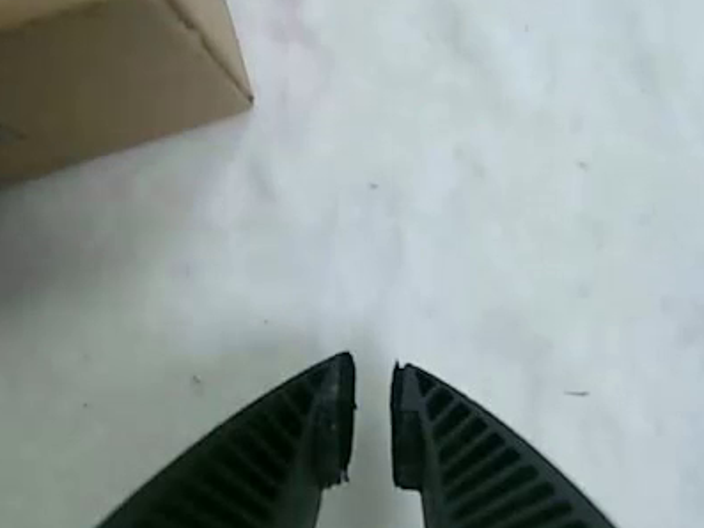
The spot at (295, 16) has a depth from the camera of 20 centimeters.
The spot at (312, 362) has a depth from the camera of 18 centimeters.
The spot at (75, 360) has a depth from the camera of 19 centimeters.
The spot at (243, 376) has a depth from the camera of 19 centimeters.
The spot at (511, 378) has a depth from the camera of 18 centimeters.
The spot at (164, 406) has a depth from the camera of 19 centimeters.
